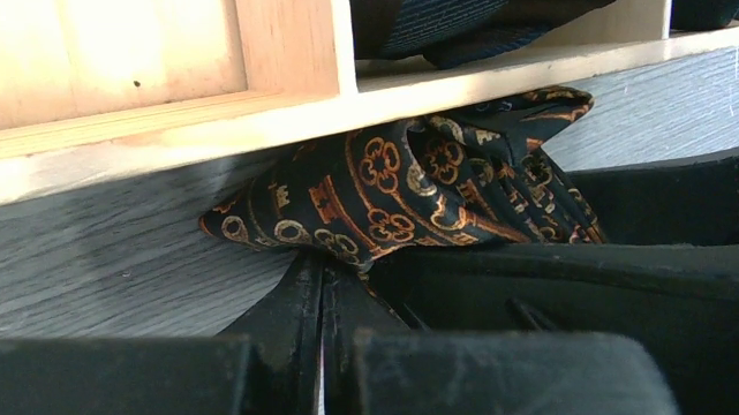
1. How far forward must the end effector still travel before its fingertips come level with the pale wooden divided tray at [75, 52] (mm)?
9 mm
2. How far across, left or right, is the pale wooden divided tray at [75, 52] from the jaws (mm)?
Left: 51 mm
